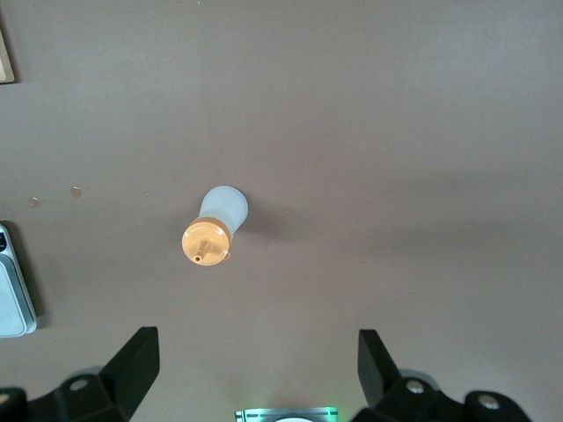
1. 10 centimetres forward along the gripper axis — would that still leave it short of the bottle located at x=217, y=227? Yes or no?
Yes
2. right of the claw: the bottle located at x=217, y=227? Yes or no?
No
